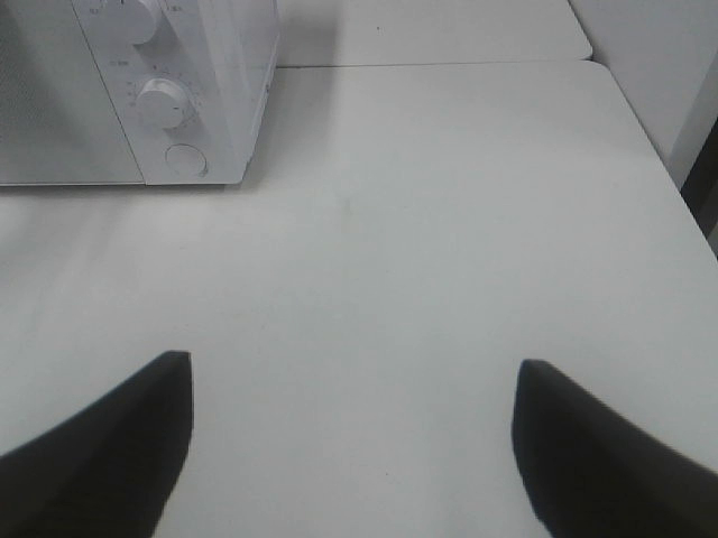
depth of the microwave @ (202, 67) - 44.4 centimetres
greater camera distance (the spot at (233, 112), the spot at (305, 482)) - the spot at (233, 112)
Euclidean the spot at (233, 112)–the microwave @ (202, 67) - 5.9 centimetres
nearer to lens (the spot at (424, 184) / the spot at (496, 302)) - the spot at (496, 302)
closer: the spot at (129, 290) or the spot at (495, 396) - the spot at (495, 396)
measured depth of the spot at (303, 112) - 62.9 centimetres
real distance the spot at (424, 184) to the spot at (305, 482) - 29.7 centimetres
